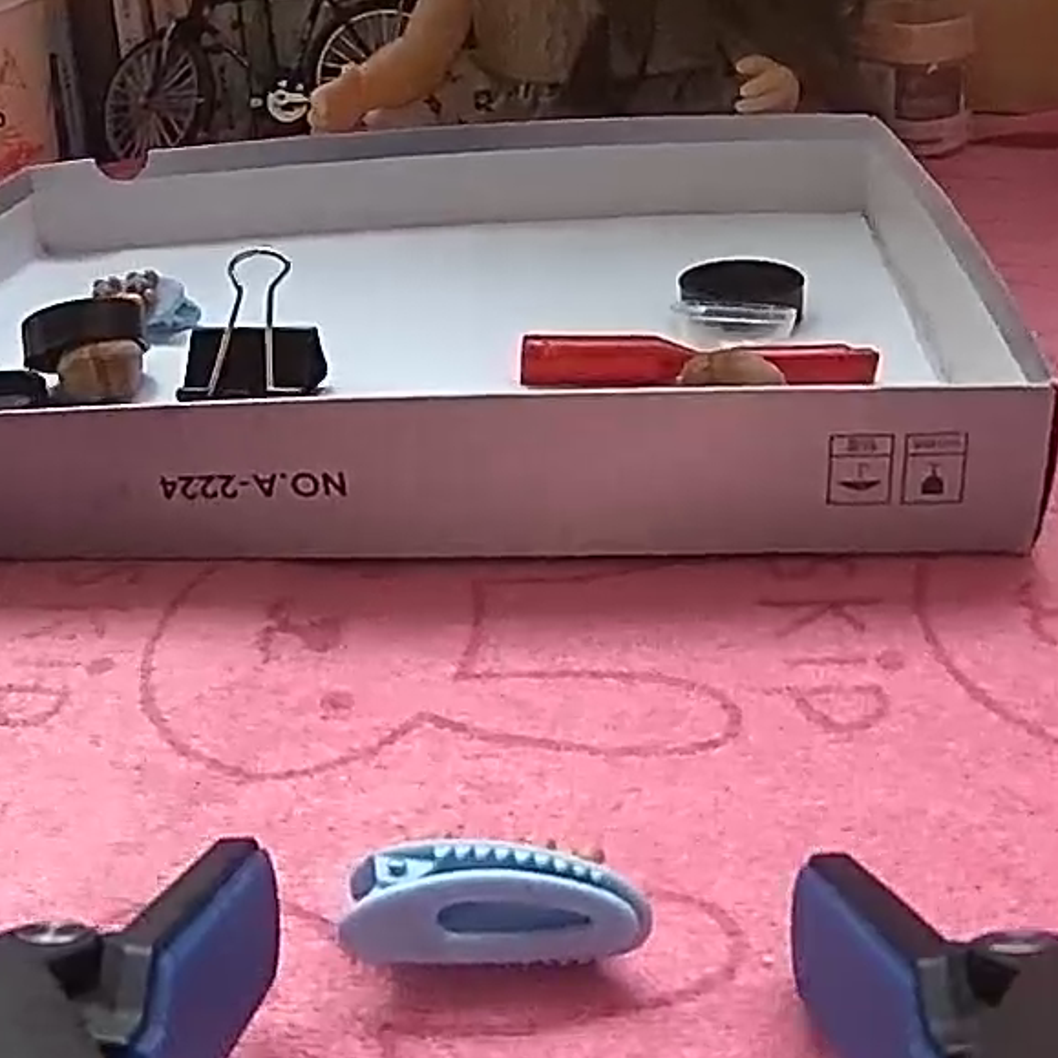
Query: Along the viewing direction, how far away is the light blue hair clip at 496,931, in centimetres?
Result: Approximately 16.8 centimetres.
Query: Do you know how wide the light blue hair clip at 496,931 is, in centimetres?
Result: Approximately 1.7 centimetres.
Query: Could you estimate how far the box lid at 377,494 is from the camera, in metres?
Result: Approximately 0.256 metres.
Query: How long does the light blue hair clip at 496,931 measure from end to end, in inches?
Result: Approximately 1.5 inches.
